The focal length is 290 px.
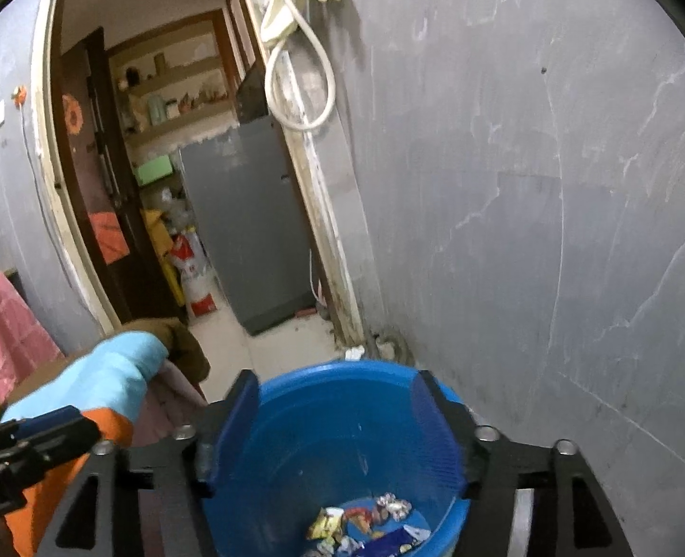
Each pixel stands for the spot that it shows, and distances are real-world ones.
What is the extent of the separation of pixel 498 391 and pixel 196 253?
5.187 feet

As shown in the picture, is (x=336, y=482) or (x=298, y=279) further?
(x=298, y=279)

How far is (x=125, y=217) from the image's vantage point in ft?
3.963

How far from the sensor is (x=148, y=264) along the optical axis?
1336mm

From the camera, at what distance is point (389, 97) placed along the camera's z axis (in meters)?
0.515

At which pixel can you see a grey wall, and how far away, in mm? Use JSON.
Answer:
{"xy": [549, 219], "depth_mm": 319}

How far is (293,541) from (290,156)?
0.878m

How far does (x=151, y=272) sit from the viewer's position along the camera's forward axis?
134.9 cm

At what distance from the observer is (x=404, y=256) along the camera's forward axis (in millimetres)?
726

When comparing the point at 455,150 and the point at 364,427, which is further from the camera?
the point at 455,150

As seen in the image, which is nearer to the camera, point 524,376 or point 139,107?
point 524,376

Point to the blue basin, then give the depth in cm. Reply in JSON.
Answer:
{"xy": [287, 462], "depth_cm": 32.5}

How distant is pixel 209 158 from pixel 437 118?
853 mm

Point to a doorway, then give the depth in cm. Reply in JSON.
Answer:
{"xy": [153, 196], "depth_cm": 143.5}

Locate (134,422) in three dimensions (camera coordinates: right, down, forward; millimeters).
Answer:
(-173, 117, 176)

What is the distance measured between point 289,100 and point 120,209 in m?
1.130

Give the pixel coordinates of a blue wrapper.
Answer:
[382, 551]

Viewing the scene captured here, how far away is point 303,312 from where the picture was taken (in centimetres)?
129.8

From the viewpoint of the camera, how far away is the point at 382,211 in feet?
2.438

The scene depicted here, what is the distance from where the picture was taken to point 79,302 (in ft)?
1.876

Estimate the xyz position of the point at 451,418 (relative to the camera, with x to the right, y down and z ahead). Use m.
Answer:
(0.036, 0.044, 0.083)
